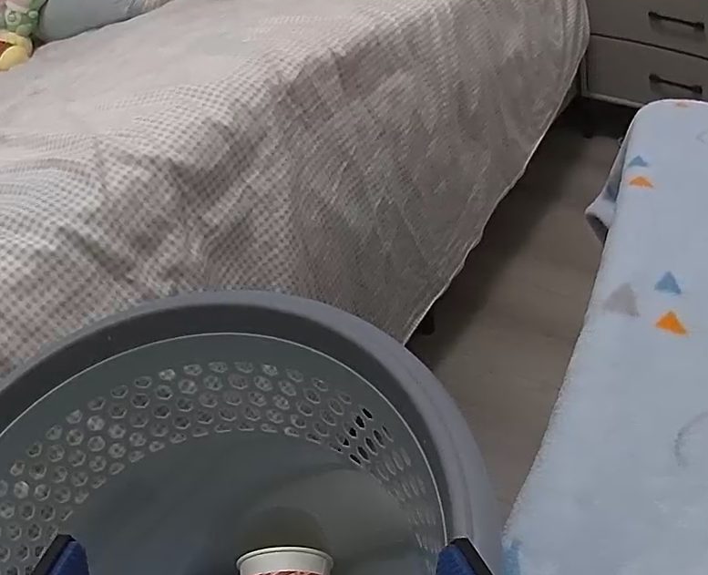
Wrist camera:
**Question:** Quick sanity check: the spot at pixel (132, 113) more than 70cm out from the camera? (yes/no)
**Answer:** no

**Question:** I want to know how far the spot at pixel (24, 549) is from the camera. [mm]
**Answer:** 246mm

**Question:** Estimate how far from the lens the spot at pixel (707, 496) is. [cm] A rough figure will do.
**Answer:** 17cm

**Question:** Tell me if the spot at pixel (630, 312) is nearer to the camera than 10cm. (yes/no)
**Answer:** no

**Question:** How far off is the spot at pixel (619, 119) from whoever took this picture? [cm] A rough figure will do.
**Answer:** 132cm

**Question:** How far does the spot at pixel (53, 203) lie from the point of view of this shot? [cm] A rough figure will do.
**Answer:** 33cm

